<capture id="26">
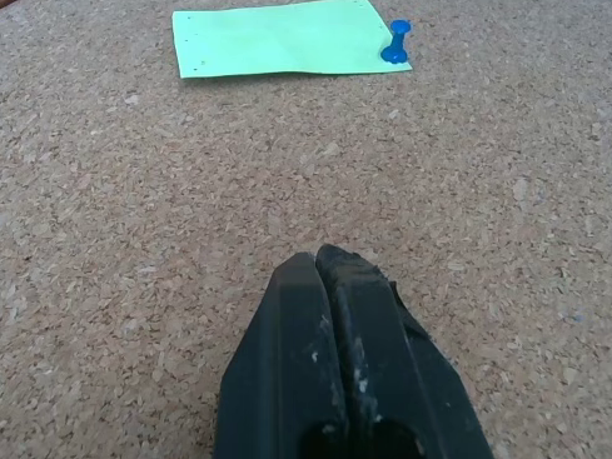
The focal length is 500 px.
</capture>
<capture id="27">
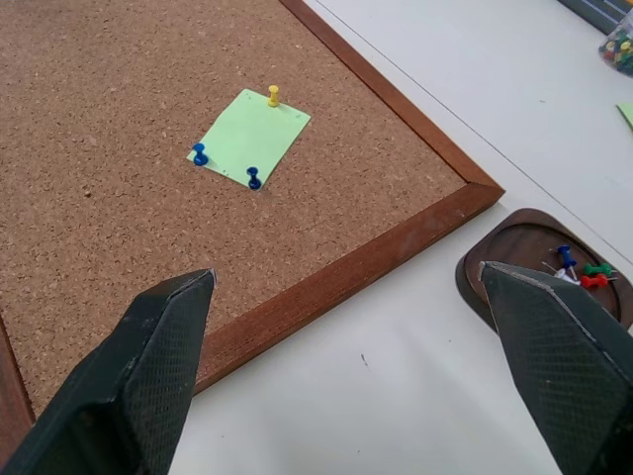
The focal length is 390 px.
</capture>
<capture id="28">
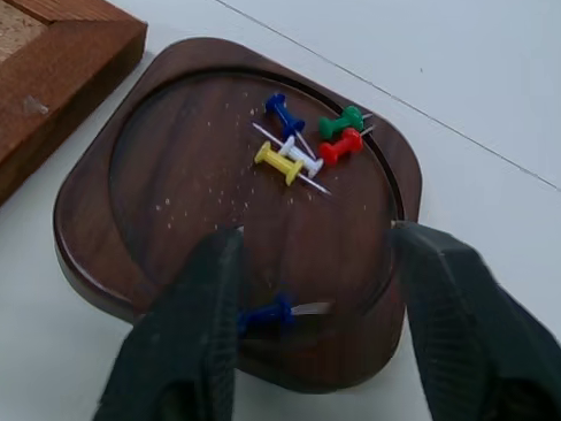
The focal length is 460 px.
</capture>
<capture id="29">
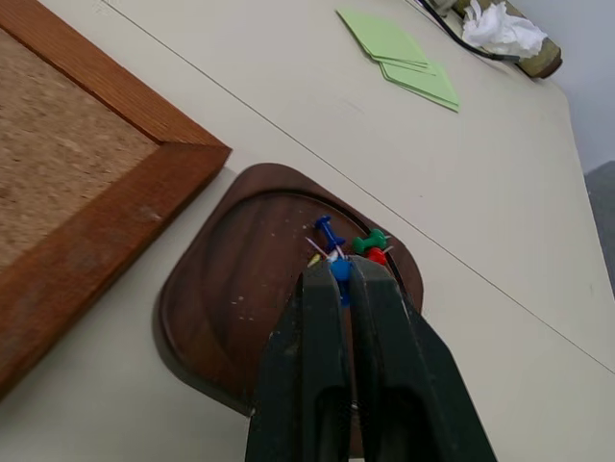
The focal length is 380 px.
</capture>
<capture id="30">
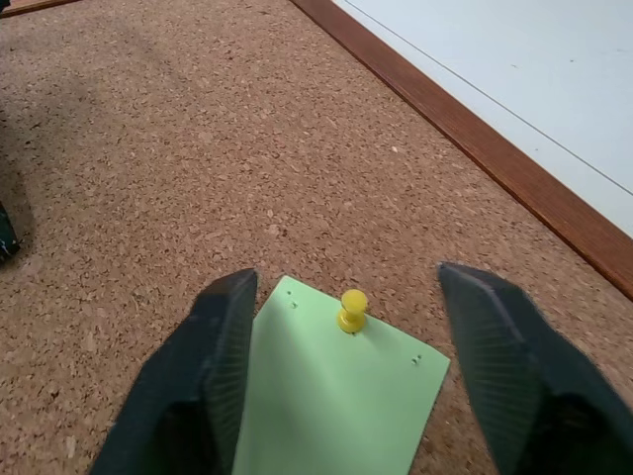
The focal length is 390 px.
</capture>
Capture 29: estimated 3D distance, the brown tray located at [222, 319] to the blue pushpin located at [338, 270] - 1.8 inches
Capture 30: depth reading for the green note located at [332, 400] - 3.7 inches
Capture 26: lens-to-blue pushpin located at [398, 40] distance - 6.2 inches
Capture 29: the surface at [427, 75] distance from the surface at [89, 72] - 11.4 inches
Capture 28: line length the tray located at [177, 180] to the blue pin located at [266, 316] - 1.7 inches
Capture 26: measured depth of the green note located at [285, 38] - 6.6 inches
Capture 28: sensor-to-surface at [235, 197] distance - 5.1 inches
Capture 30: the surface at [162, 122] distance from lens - 6.1 inches
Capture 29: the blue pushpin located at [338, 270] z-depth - 3.6 inches
